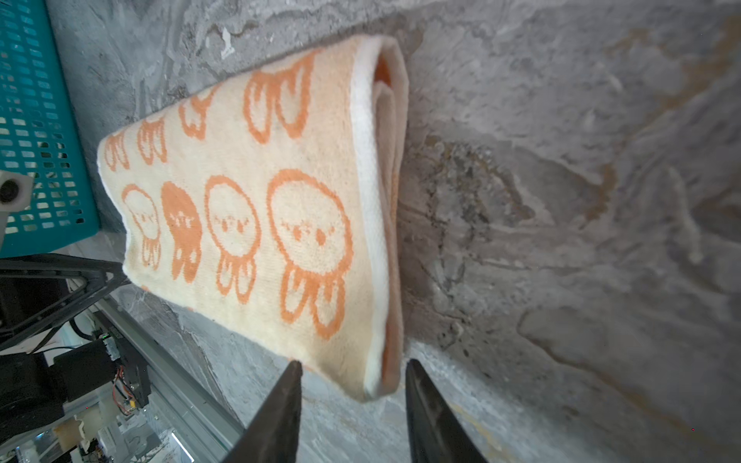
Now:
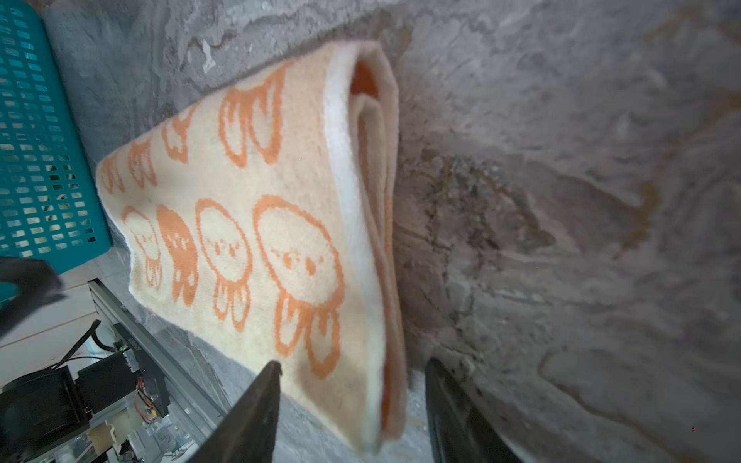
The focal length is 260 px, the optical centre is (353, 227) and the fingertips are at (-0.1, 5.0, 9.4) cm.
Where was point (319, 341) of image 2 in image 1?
[324, 307]
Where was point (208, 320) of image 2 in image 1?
[210, 295]
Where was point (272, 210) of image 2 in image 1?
[288, 184]
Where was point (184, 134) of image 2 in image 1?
[204, 112]
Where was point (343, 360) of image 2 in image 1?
[347, 321]
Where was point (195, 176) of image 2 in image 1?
[210, 153]
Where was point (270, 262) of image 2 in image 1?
[279, 235]
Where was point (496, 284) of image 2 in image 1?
[485, 253]
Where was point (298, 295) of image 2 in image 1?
[306, 266]
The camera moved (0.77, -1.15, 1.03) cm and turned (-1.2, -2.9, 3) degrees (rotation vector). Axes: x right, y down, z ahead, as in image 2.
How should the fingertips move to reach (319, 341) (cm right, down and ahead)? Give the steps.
Match in image 1: (324, 307)
Lens distortion: small
Without the rotation = (324, 307) rotated by (1.2, 2.9, -3) degrees = (341, 302)
Parallax in y = 302 - 341 = -39 px
Pixels from centre = 302 - 227 = 75 px
Depth = (focal length * move down - pixels from centre * move ahead) / parallax = (260 * (-1.15) - 75 * 1.03) / (-39) = (-299 - 77.25) / (-39) = -376.25 / (-39) = 9.6 cm
Right of the camera ~ -1.3 cm
Down from the camera ~ 4.0 cm
From the fingertips = (right, down, depth) - fingertips = (-1.3, 4.0, 9.6) - (-0.1, 5.0, 9.4) = (-1.2, -1.0, 0.2) cm
Between the fingers? maybe
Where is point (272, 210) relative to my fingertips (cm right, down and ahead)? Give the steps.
Match in image 1: (288, 184)
Lens distortion: small
Without the rotation = (288, 184) rotated by (1.2, 2.9, -3) degrees = (299, 182)
Parallax in y = 182 - 210 = -28 px
Pixels from centre = 182 - 227 = -45 px
Depth = (focal length * move down - pixels from centre * move ahead) / parallax = (260 * (-1.15) - (-45) * 1.03) / (-28) = (-299 - (-46.35)) / (-28) = -252.65 / (-28) = 9.0 cm
Right of the camera = (x - centre x) * depth / focal length = (272 - 353) * 9.0 / 260 = -2.8 cm
Down from the camera = (y - centre y) * depth / focal length = (210 - 227) * 9.0 / 260 = -0.6 cm
From the fingertips = (right, down, depth) - fingertips = (-2.8, -0.6, 9.0) - (-0.1, 5.0, 9.4) = (-2.7, -5.6, -0.4) cm
Between the fingers? no
